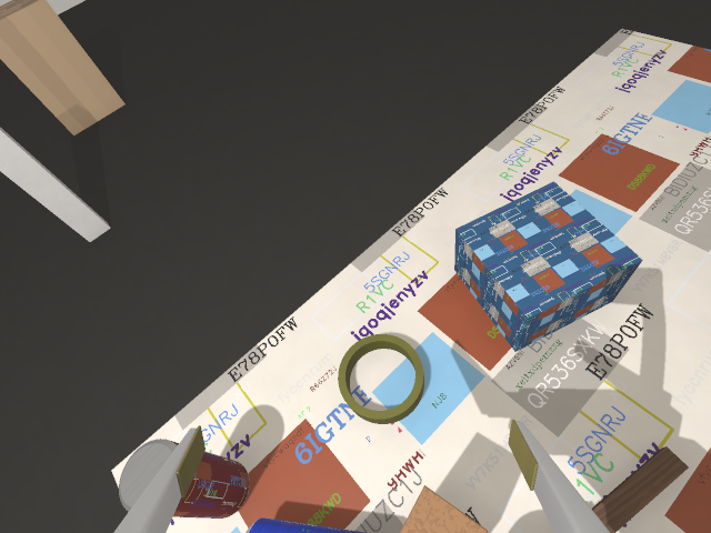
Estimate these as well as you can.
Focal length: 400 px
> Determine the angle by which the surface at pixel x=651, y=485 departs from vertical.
~90 degrees
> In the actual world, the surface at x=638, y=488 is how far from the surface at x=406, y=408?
~20.7 cm
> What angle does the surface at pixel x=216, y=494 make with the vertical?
~0 degrees
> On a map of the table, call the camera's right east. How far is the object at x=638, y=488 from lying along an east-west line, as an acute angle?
~32 degrees
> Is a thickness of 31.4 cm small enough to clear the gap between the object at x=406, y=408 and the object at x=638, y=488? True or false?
false
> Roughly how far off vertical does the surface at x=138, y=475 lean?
~90 degrees
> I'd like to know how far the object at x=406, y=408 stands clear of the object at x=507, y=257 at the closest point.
~9.7 cm
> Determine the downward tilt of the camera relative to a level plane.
~55 degrees
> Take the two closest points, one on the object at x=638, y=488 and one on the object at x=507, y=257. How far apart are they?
~13.4 cm
